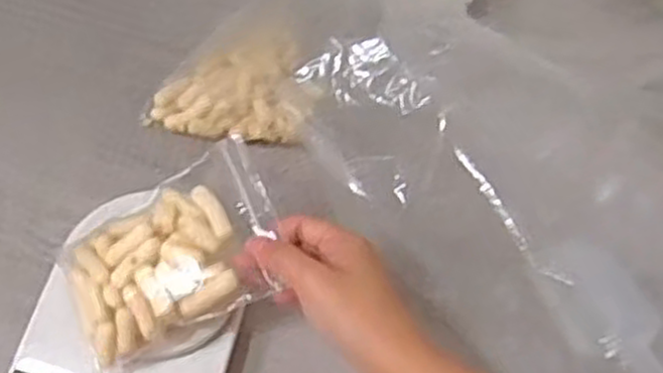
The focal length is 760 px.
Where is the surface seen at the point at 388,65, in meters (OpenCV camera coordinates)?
(0.033, -0.074, 0.472)

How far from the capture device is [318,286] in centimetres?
39.8

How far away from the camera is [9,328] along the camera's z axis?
0.494 metres

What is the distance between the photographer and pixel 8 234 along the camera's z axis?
0.518 meters

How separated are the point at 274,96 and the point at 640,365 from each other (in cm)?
30.8

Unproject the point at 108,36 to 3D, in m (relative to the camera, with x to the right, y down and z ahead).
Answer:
(-0.191, -0.128, 0.629)

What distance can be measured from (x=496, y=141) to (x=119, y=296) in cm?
29.2

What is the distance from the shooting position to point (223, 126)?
0.578 metres

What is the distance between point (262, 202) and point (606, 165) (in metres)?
0.264

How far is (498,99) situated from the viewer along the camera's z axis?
1.878 feet

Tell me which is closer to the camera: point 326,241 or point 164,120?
point 326,241

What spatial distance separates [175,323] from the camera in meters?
0.447

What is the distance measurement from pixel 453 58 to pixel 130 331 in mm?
301

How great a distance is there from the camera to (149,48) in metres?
0.631

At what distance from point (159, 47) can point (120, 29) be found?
0.128ft

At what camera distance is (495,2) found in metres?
0.749

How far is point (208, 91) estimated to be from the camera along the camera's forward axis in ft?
1.934

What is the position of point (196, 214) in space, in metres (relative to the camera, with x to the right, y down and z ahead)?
(-0.081, 0.016, 0.451)

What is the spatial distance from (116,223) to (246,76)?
184 millimetres
